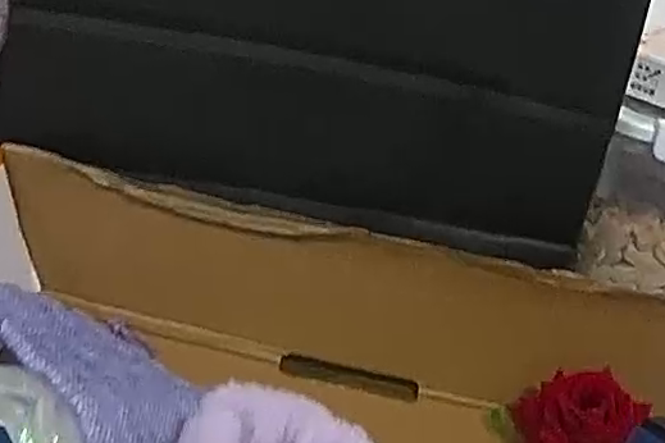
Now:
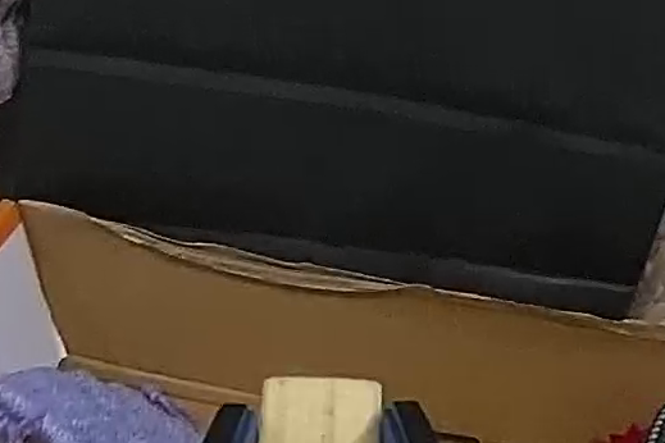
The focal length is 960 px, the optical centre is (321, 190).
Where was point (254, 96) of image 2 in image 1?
[215, 56]
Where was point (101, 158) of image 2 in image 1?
[78, 109]
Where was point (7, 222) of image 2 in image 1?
out of view
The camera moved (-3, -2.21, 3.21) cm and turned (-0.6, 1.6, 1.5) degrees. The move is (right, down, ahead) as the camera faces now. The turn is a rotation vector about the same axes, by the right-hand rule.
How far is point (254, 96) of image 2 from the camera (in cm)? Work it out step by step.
Same point in image 1: (215, 56)
Lens distortion: small
Corrected for the turn = (215, 56) rotated by (0.6, -1.6, -1.5) degrees = (184, 48)
Shift in x = 184 - 254 = -70 px
Pixels from centre = 184 - 321 = -137 px
Depth = (focal length · move right - pixels from centre · move ahead) / shift = (960 · (-3) - (-137) · 3.21) / (-70) = (-2880 - (-439.77)) / (-70) = -2440.23 / (-70) = 34.9 cm
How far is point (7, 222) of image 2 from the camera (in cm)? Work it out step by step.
Same point in image 1: out of view, so can't triangulate
Depth by eye ≈ 32.6 cm
